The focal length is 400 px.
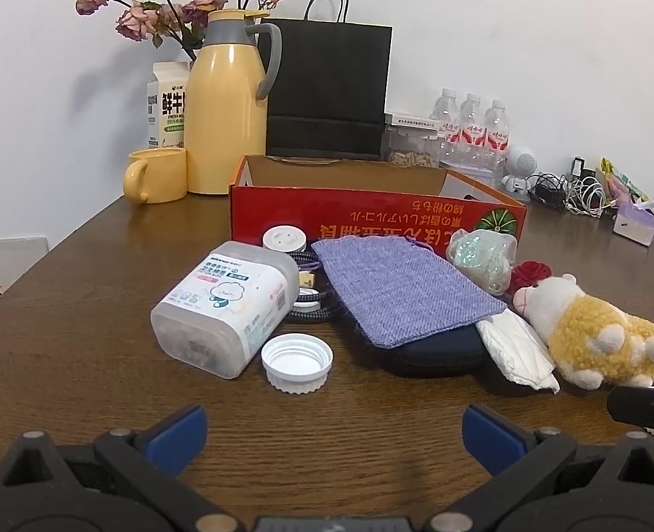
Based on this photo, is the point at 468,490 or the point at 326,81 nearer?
the point at 468,490

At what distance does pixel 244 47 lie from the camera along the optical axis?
1.861 ft

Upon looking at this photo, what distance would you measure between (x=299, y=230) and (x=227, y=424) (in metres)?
0.23

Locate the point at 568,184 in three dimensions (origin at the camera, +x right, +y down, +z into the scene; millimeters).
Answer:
(602, -220, 865)

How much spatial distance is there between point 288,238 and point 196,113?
35.0 cm

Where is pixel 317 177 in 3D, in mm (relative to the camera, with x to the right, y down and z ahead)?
(-15, -136, 607)

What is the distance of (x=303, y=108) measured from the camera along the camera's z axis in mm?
735

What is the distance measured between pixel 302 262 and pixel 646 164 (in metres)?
1.21

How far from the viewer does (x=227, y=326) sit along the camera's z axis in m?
0.21

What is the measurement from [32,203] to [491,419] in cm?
111.6

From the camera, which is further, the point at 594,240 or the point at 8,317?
the point at 594,240

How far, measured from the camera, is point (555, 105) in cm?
85.9

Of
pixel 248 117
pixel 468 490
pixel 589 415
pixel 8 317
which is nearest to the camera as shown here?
pixel 468 490

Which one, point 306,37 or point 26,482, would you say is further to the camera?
point 306,37

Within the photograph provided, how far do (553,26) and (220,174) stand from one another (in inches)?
35.16

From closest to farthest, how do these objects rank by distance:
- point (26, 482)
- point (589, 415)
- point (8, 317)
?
point (26, 482) → point (589, 415) → point (8, 317)

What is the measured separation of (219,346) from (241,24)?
559mm

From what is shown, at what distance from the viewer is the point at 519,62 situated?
0.81 m

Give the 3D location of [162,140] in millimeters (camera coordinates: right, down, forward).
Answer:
(-295, -231, 659)

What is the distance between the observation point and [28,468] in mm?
67

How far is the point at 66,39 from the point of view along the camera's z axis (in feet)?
2.29

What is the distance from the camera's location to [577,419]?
207mm

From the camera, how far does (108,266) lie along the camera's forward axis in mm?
365
